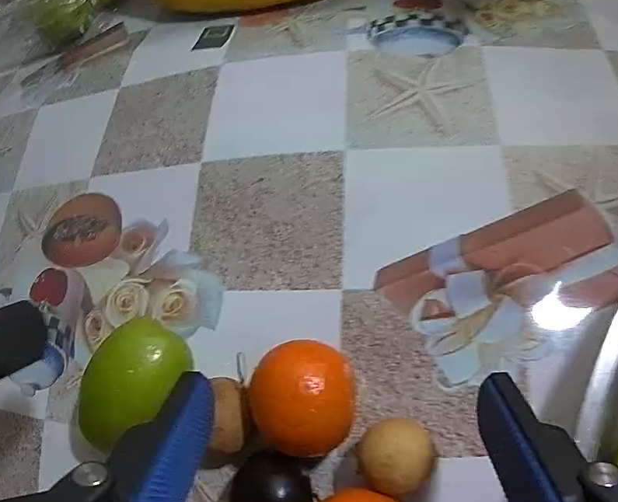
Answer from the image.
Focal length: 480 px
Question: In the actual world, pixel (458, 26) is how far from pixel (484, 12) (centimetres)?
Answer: Approx. 2.0 cm

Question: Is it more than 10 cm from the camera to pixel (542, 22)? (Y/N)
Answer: Y

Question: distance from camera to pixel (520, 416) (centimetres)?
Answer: Approx. 8.9 cm

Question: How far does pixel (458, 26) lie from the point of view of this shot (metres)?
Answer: Approx. 0.217 m

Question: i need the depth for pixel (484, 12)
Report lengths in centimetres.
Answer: Approx. 21.8 cm

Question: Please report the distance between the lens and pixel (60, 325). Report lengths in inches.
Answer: Approx. 7.8 in

